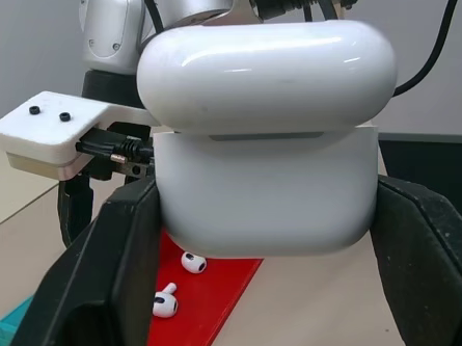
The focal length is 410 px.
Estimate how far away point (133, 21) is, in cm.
25.9
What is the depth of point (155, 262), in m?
0.090
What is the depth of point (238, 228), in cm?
8.8
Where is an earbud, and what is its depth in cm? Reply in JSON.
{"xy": [165, 305], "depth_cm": 24.1}
